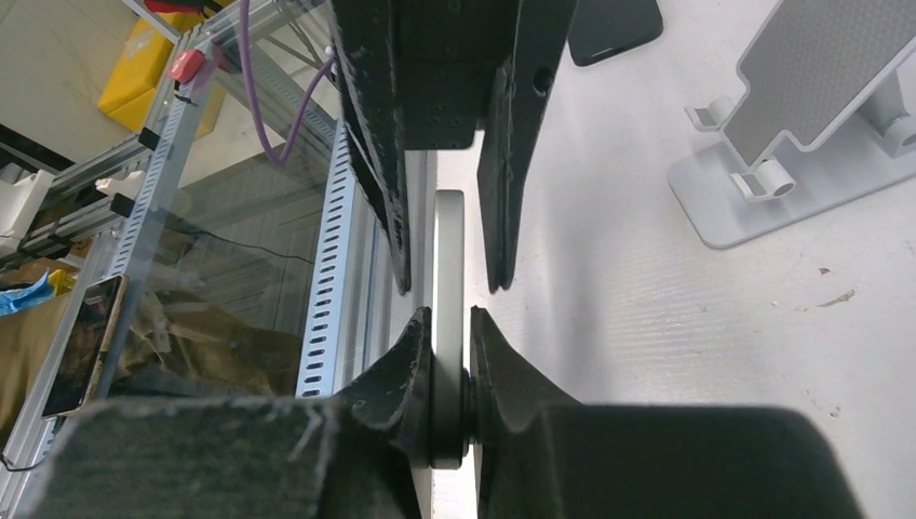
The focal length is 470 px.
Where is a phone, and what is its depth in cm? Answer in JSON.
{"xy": [99, 305], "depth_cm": 56.6}
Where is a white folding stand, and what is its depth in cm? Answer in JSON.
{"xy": [777, 177], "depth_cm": 22.7}
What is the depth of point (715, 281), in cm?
26.5
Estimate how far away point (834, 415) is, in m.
0.217
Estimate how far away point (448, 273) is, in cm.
11.5
